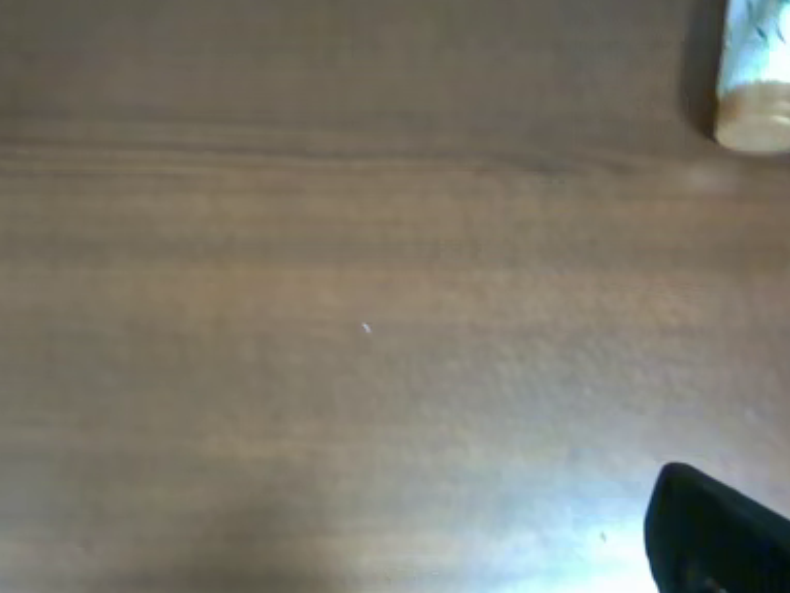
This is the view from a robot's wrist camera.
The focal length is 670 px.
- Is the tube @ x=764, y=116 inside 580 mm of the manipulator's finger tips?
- yep
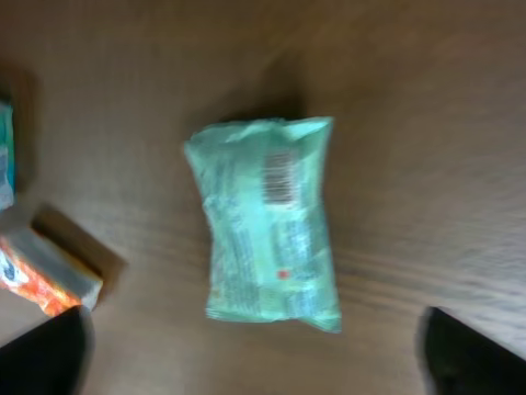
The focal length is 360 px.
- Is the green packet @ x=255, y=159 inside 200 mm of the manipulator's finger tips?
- yep
